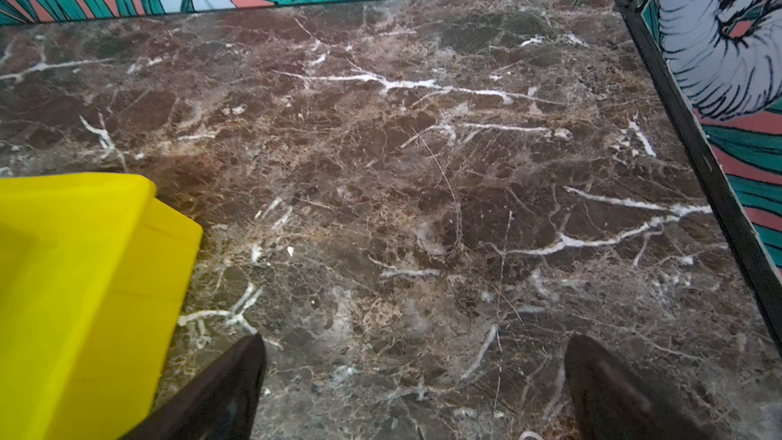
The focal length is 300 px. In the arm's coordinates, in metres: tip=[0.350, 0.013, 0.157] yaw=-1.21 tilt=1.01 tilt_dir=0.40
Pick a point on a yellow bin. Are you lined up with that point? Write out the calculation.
Yellow bin: pixel (91, 251)
Where the gripper would land, going straight down: (424, 364)
Gap right in the image ≈ -0.283 m
Gap up in the image ≈ 0.082 m
Image right, in the arm's axes = (cos(yaw), sin(yaw)) = (cos(-1.21), sin(-1.21)) = (0.353, -0.936)
Image up, in the arm's axes = (-sin(yaw), cos(yaw)) = (0.936, 0.353)
Move = gap right * image right + gap up * image up = -0.283 * (0.353, -0.936) + 0.082 * (0.936, 0.353) = (-0.023, 0.294) m
Target = tip + move = (0.350, 0.013) + (-0.023, 0.294) = (0.327, 0.307) m
Distance to move = sqrt((-0.023)^2 + 0.294^2) = 0.295 m
Lined up (within 0.02 m)? 0.295 >= 0.02, so no
